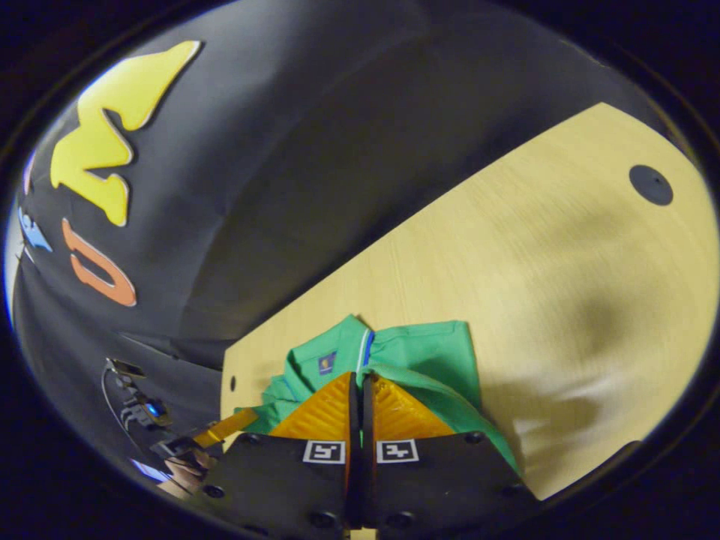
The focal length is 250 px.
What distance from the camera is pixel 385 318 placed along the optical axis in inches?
10.23

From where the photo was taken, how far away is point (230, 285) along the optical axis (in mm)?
398

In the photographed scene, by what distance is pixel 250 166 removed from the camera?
0.23 metres

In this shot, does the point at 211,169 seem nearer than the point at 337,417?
No

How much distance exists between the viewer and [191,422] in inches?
24.90

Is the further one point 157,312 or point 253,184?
point 157,312

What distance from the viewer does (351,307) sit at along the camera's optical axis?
0.31 metres

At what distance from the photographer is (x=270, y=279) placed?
0.40m

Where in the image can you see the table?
(553, 300)

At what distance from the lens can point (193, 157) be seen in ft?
0.66

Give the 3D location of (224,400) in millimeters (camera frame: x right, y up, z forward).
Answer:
(-413, -446, 547)

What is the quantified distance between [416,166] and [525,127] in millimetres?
166

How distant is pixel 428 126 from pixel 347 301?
0.877ft

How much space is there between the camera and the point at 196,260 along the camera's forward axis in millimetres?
336

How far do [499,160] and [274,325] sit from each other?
50.1cm

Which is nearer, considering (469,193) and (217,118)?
(217,118)

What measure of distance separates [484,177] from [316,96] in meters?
0.21

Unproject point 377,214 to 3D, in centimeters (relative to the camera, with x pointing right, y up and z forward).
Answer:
(2.3, 8.3, 31.0)
